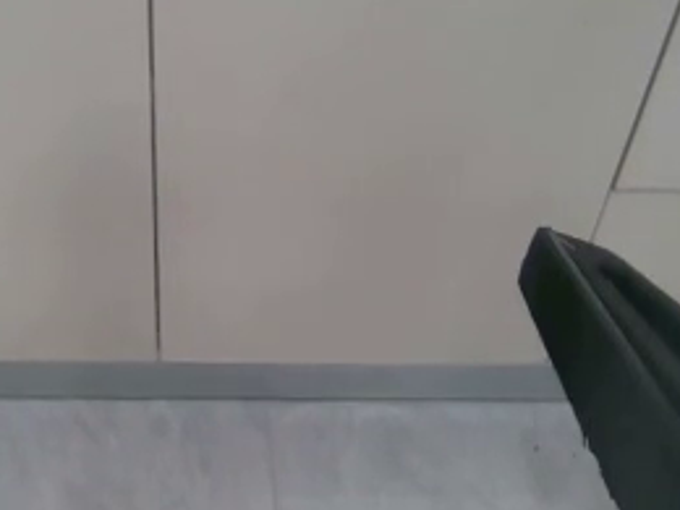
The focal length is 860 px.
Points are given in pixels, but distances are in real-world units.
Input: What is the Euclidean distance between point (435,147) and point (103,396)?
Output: 51.5 cm
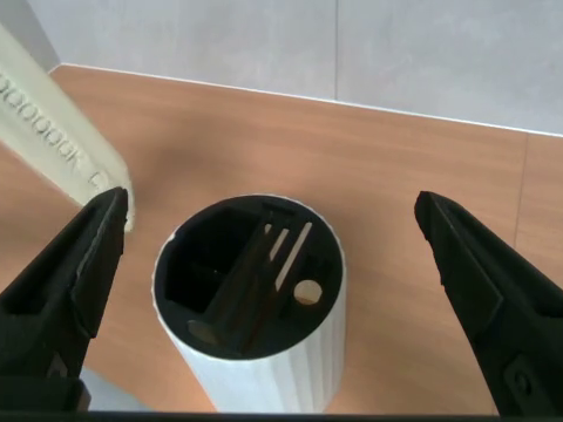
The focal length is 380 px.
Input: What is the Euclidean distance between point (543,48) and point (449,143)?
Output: 17.1 cm
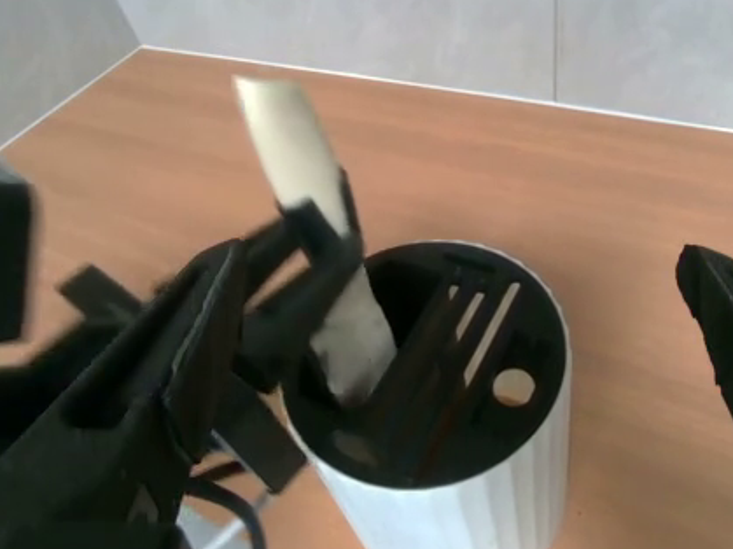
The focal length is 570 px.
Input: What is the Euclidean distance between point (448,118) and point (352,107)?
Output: 14.7 cm
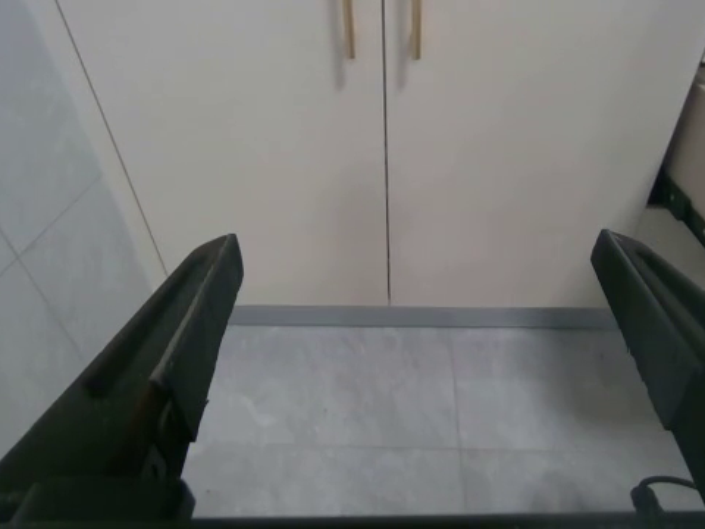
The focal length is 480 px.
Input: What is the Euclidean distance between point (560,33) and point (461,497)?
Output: 69.2 cm
